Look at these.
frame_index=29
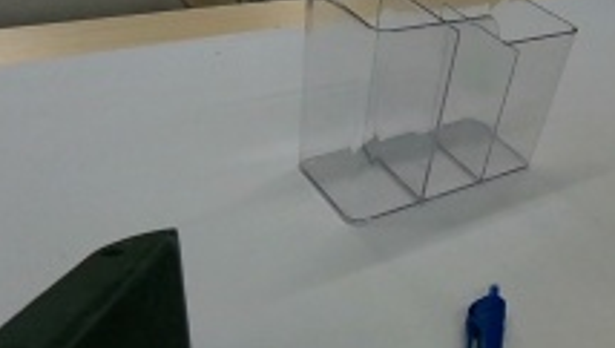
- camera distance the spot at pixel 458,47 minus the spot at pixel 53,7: -182 cm
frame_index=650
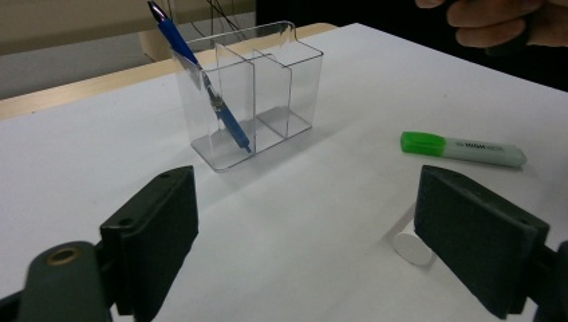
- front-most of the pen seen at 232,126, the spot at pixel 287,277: the spot at pixel 287,277
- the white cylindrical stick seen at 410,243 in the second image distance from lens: 20 cm
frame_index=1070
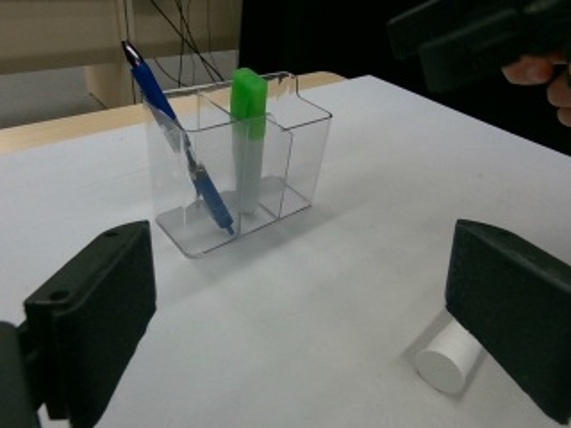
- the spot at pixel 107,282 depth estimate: 7 cm
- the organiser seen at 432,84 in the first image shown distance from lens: 27 cm
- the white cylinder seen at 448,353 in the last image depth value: 21 cm
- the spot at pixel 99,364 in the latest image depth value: 7 cm
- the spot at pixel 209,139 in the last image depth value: 22 cm
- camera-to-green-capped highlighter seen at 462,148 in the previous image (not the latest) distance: 29 cm
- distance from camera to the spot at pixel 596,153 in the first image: 37 cm
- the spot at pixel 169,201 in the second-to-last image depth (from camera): 8 cm
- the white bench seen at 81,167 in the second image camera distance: 27 cm
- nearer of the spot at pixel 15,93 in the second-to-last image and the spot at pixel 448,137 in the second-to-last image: the spot at pixel 448,137 in the second-to-last image
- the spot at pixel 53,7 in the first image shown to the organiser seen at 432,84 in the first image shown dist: 205 cm
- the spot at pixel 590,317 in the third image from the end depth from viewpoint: 26 cm
